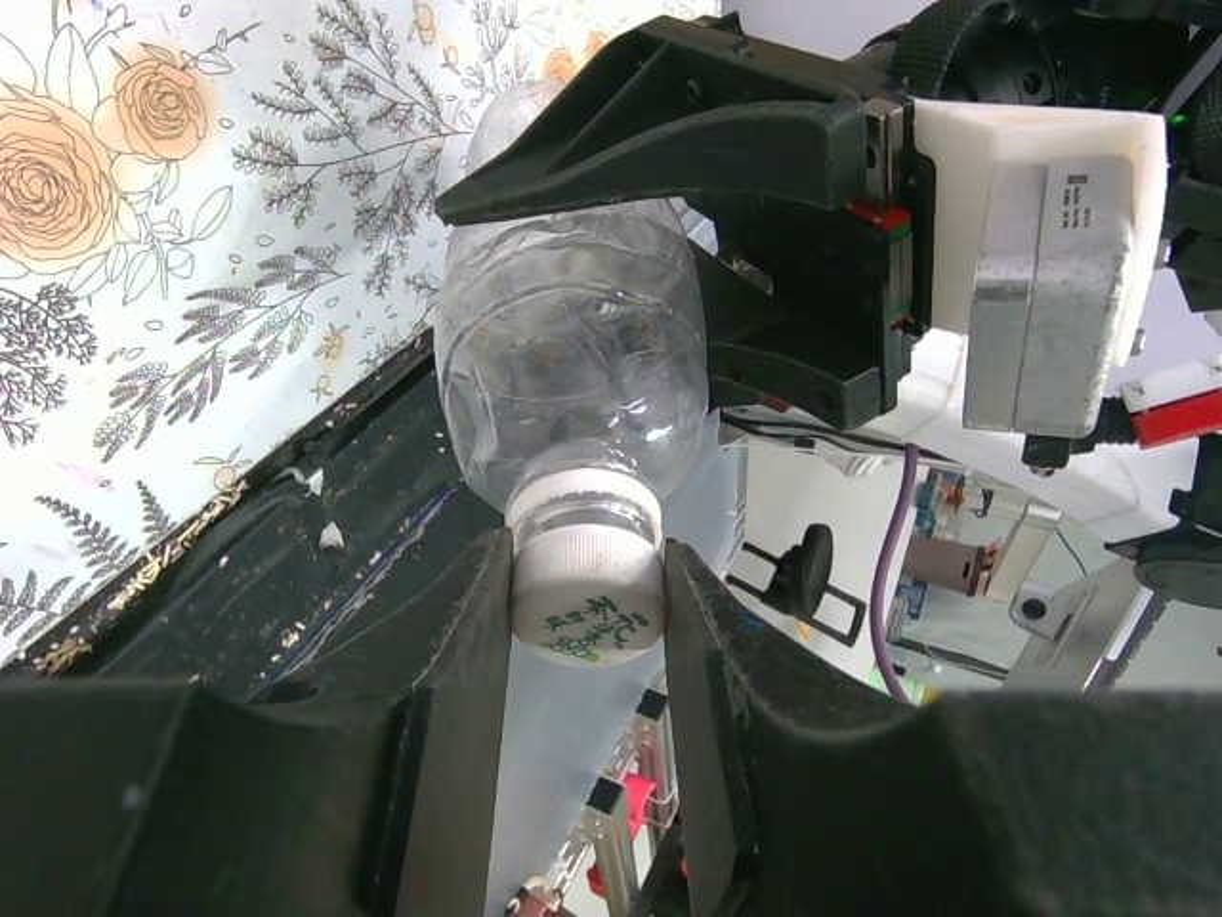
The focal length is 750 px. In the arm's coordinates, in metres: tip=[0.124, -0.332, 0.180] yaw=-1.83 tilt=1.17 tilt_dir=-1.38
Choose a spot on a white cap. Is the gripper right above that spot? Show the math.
White cap: pixel (587, 581)
Spot straight below the gripper: (84, 420)
Error right in the picture ≈ -0.017 m, ignoring height (the point only appears right of the landing spot because of the viewpoint)
Error up in the picture ≈ 0.007 m, ignoring height (the point only appears below the landing spot because of the viewpoint)
Picture right, in the arm's axes = (cos(yaw), sin(yaw)) = (cos(-1.83), sin(-1.83)) = (-0.256, -0.967)
Picture up, in the arm's axes = (-sin(yaw), cos(yaw)) = (0.967, -0.256)
Move = error right × picture right + error up × picture up = -0.017 × (-0.256, -0.967) + 0.007 × (0.967, -0.256) = (0.011, 0.015) m
Goal = tip + move = (0.124, -0.332) + (0.011, 0.015) = (0.135, -0.317) m
Length of the move = √(0.011² + 0.015²) = 0.019 m
Lined up (within 0.02 m)? 0.019 < 0.02, so yes
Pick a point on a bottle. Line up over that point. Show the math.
Bottle: pixel (569, 316)
Spot straight below the gripper: (84, 420)
Error right in the picture ≈ 0.035 m
Error up in the picture ≈ 0.037 m
Picture right, in the arm's axes = (cos(yaw), sin(yaw)) = (cos(-1.83), sin(-1.83)) = (-0.256, -0.967)
Picture up, in the arm's axes = (-sin(yaw), cos(yaw)) = (0.967, -0.256)
Move = error right × picture right + error up × picture up = 0.035 × (-0.256, -0.967) + 0.037 × (0.967, -0.256) = (0.027, -0.043) m
Goal = tip + move = (0.124, -0.332) + (0.027, -0.043) = (0.151, -0.375) m
Length of the move = √(0.027² + (-0.043)²) = 0.051 m
Lined up already (within 0.02 m)? 0.051 ≥ 0.02, so no
